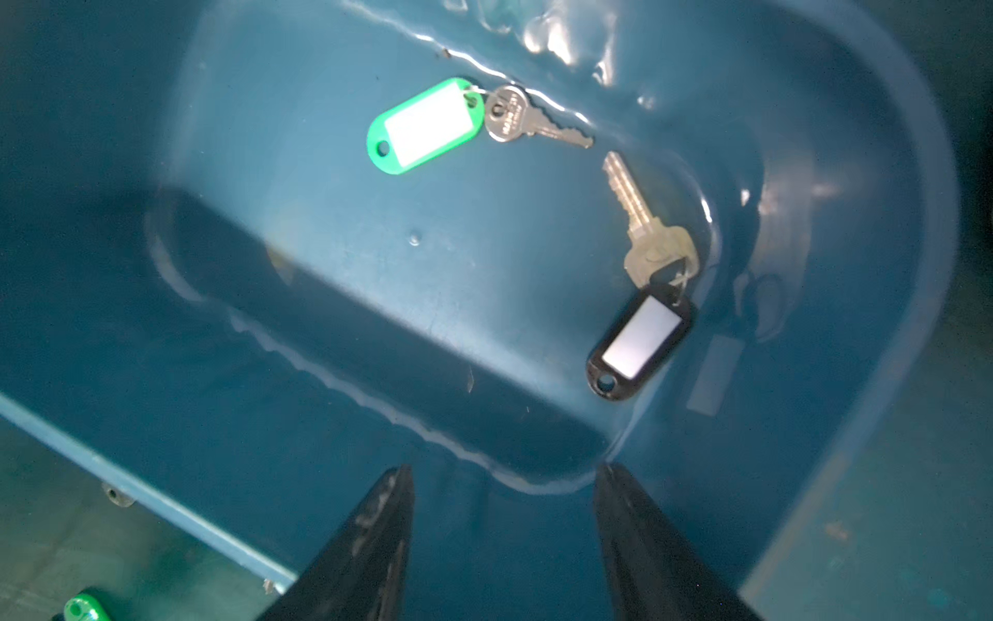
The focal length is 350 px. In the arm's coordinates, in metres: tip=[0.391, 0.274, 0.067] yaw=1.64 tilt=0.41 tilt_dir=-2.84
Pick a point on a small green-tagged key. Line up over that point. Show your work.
Small green-tagged key: at (436, 121)
Where the gripper would land: (519, 423)
Error right in the image ≈ -0.032 m
Error up in the image ≈ 0.112 m
Image right, in the arm's axes = (cos(yaw), sin(yaw)) = (cos(1.64), sin(1.64)) = (-0.069, 0.998)
Image up, in the arm's axes = (-sin(yaw), cos(yaw)) = (-0.998, -0.069)
Move = error right * image right + error up * image up = -0.032 * (-0.069, 0.998) + 0.112 * (-0.998, -0.069) = (-0.110, -0.040) m
Goal = tip + move = (0.391, 0.274) + (-0.110, -0.040) = (0.281, 0.234) m
Length of the move = sqrt((-0.110)^2 + (-0.040)^2) = 0.117 m
Lined up before moving (within 0.02 m)? 0.117 >= 0.02, so no
